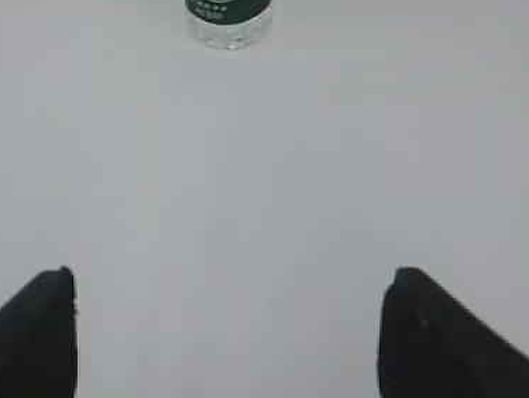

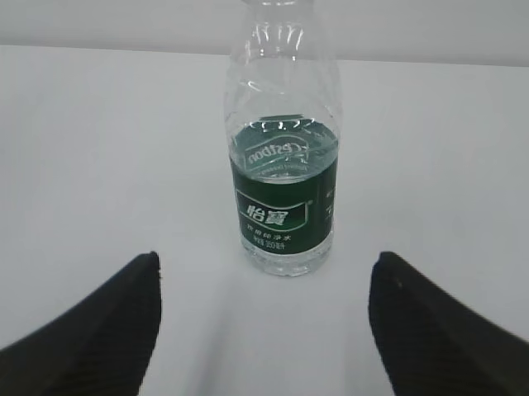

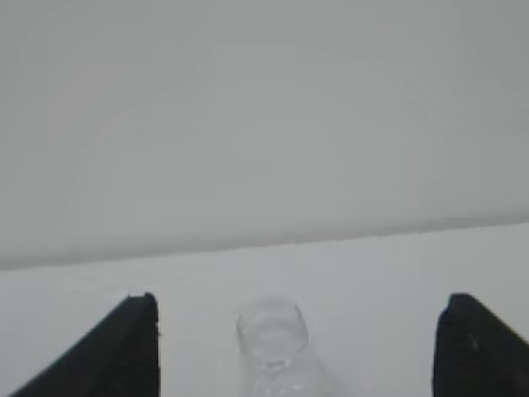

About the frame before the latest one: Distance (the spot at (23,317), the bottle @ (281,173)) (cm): 17
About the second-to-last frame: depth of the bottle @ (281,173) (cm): 19
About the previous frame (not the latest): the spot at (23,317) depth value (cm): 23
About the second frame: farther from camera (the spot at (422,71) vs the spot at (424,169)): spot at (422,71)
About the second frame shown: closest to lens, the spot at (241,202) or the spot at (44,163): spot at (241,202)
